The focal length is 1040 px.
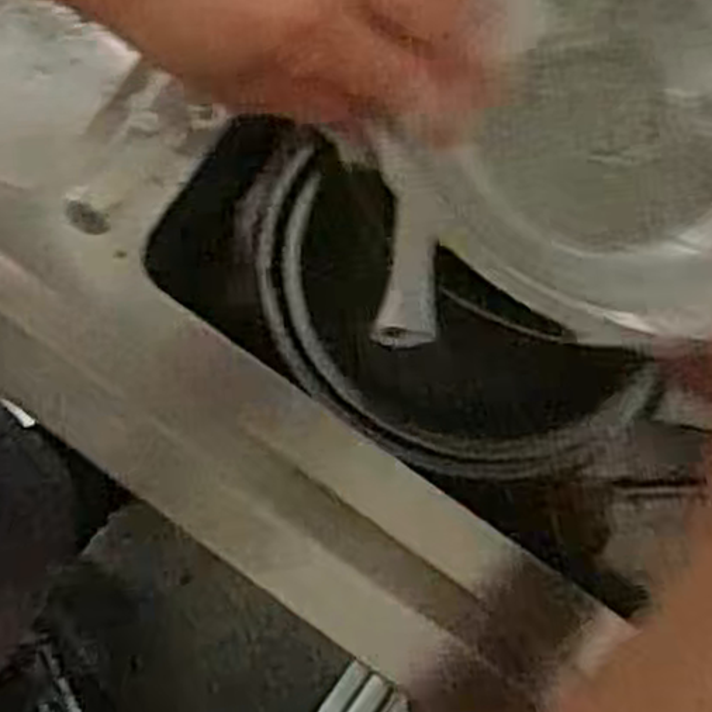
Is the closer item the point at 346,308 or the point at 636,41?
the point at 636,41

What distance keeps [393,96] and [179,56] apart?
72 mm

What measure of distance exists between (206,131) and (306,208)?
9.9 centimetres

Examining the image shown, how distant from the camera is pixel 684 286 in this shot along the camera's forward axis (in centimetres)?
43.0

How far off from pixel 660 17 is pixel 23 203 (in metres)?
0.284

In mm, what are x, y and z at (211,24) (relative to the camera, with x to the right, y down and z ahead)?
(-45, -103, 312)

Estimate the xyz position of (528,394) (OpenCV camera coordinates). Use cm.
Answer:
(8.4, 1.7, 51.8)

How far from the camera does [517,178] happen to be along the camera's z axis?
0.447m

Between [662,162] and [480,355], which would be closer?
[662,162]

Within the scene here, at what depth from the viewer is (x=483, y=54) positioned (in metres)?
0.363

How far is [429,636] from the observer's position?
0.409 m

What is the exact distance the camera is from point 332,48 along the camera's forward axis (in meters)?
0.317

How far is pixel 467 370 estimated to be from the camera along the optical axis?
0.523 metres

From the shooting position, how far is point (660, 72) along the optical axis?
43.9 centimetres

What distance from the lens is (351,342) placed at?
533 mm

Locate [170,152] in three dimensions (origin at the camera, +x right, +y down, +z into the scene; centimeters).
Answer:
(-7.9, -8.7, 43.2)

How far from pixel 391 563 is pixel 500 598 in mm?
43

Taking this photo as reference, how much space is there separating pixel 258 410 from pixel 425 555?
0.287ft

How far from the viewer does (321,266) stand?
0.532 metres

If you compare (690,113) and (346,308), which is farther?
(346,308)

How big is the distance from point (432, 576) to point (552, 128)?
0.194 meters
